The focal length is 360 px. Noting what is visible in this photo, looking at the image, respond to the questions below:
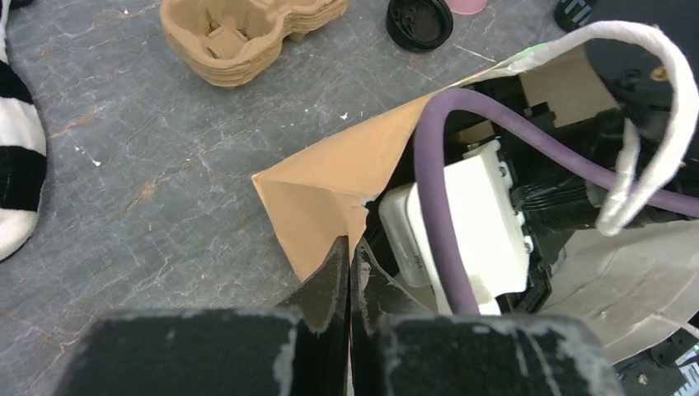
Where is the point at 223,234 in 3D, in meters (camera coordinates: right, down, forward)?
(-0.135, 0.036, 0.366)

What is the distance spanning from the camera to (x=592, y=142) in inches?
6.34

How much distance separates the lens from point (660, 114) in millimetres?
116

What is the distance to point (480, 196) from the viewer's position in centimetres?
13.8

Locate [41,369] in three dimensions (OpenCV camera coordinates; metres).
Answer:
(-0.267, 0.144, 0.301)

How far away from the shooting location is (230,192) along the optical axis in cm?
37.9

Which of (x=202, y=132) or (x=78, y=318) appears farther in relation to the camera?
(x=202, y=132)

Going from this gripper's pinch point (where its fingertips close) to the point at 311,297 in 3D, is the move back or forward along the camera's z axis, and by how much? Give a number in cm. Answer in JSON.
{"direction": "back", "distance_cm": 6.4}

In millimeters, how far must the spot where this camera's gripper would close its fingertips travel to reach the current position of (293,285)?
238

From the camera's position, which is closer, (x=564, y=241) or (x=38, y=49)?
(x=564, y=241)

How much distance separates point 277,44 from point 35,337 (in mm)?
348

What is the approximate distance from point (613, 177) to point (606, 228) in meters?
0.022

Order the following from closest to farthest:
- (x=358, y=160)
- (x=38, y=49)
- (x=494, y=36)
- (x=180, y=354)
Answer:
(x=180, y=354) → (x=358, y=160) → (x=38, y=49) → (x=494, y=36)

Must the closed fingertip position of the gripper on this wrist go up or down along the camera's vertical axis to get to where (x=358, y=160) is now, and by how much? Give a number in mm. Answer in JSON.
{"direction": "up", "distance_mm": 35}

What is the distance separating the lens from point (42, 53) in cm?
37.2

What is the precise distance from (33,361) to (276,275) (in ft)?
0.697

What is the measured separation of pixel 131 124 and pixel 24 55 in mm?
128

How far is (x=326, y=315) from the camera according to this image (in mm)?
72

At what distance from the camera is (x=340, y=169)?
0.510 feet

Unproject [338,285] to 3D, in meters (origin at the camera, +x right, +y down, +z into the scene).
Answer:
(-0.004, 0.022, 0.093)

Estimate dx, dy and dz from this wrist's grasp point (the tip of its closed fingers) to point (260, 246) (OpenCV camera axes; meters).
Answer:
(-0.097, 0.030, 0.222)

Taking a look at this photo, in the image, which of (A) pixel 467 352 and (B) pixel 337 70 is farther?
(B) pixel 337 70

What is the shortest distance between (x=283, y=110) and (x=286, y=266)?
182mm

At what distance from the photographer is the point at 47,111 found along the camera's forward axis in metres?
0.358

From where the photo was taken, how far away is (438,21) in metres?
0.494

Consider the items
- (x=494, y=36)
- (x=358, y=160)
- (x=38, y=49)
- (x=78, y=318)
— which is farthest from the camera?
(x=494, y=36)

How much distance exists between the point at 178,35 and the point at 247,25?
8.3 cm
